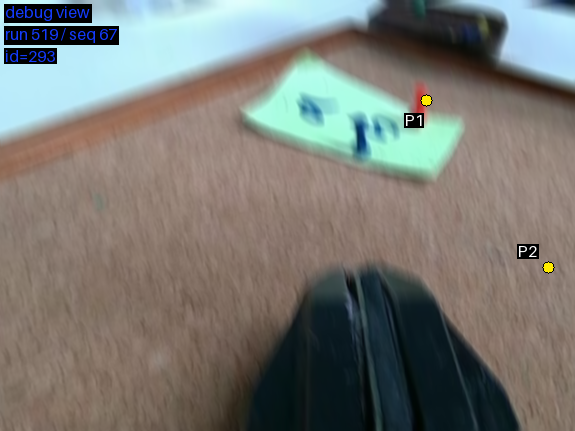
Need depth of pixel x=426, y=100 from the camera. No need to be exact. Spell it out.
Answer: nine inches
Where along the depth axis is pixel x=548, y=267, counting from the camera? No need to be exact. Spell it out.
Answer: five inches
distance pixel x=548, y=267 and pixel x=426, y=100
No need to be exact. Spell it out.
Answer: five inches
